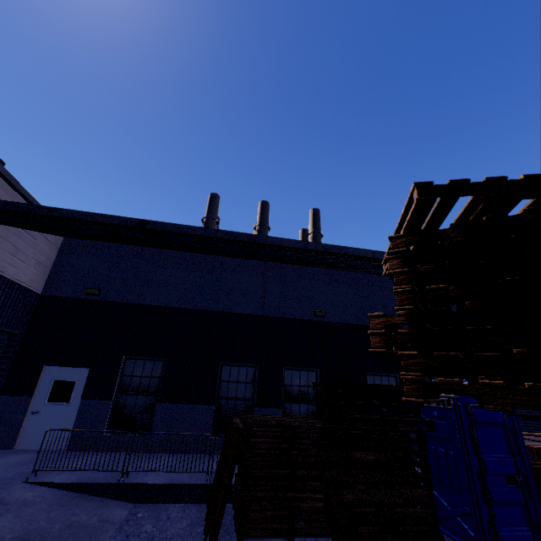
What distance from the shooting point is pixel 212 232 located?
5660mm

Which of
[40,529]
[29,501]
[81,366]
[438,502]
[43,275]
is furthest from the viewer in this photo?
[43,275]

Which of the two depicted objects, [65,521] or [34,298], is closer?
[65,521]

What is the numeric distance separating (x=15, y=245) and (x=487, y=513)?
14.0 metres

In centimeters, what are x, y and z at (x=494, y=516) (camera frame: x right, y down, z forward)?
(413, 453, 498)

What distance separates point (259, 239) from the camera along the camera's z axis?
5789mm

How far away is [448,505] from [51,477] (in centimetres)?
890

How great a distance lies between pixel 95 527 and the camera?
5.00 meters

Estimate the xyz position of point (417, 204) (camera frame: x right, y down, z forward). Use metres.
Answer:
(1.40, -0.63, 2.58)

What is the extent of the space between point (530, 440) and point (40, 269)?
52.0ft

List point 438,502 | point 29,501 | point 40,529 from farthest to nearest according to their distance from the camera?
point 438,502 → point 29,501 → point 40,529

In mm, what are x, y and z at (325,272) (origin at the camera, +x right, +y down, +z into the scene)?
(2568, 100, 12742)

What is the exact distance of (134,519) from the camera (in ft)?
18.0

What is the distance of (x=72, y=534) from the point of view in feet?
15.3

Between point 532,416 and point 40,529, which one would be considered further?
point 40,529

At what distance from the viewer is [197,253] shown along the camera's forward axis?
38.9 ft

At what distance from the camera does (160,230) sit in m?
5.53

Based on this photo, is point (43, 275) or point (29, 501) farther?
point (43, 275)

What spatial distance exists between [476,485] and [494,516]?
0.54 meters

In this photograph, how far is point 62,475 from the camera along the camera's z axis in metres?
6.54

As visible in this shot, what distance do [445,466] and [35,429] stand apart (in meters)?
11.8

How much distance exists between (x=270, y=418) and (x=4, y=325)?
913 centimetres

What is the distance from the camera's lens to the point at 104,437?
29.4 ft
